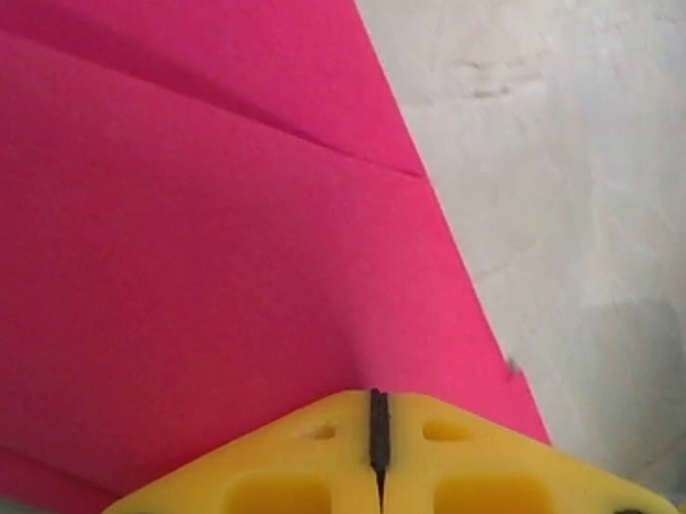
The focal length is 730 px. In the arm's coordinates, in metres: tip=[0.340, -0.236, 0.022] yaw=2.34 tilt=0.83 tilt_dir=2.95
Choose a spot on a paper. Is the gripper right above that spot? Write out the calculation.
Paper: at (115, 208)
Spot straight below the gripper: (359, 426)
Gap right in the image ≈ -0.033 m
Gap up in the image ≈ 0.031 m
Image right, in the arm's axes = (cos(yaw), sin(yaw)) = (cos(2.34), sin(2.34)) = (-0.696, 0.718)
Image up, in the arm's axes = (-sin(yaw), cos(yaw)) = (-0.718, -0.696)
Move = gap right × image right + gap up × image up = -0.033 × (-0.696, 0.718) + 0.031 × (-0.718, -0.696) = (0.001, -0.045) m
Goal = tip + move = (0.340, -0.236) + (0.001, -0.045) = (0.341, -0.281) m
Distance to move = √(0.001² + (-0.045)²) = 0.045 m
Lined up (within 0.02 m)? 0.045 ≥ 0.02, so no
